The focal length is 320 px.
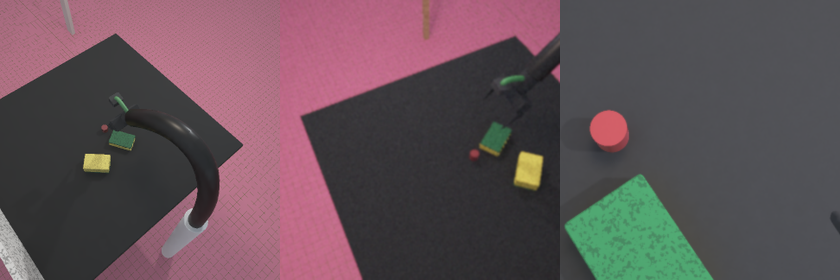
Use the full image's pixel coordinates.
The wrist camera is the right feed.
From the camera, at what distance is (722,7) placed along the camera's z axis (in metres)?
0.294

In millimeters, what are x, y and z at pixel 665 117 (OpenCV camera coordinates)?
(-28, -19, 263)

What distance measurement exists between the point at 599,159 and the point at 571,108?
0.160 ft

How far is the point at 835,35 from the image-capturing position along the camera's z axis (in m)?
0.303

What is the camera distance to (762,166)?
26.6cm

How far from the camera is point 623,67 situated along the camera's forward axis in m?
0.268

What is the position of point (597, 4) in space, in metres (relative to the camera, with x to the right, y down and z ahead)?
(-0.089, -0.119, 0.277)

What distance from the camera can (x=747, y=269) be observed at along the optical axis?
246mm

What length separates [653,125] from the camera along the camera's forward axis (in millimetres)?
260

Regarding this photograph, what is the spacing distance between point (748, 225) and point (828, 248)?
0.063 meters

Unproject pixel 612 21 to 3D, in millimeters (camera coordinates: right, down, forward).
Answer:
(-76, -103, 276)

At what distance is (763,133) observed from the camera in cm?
27.2

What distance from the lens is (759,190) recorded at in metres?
0.261

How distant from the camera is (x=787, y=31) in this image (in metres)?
0.297
